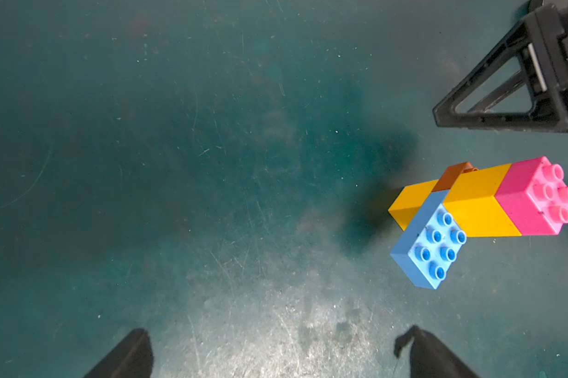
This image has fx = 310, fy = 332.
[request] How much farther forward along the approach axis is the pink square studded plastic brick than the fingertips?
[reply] Roughly 89 mm.
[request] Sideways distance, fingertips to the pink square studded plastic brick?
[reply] 144 mm right.
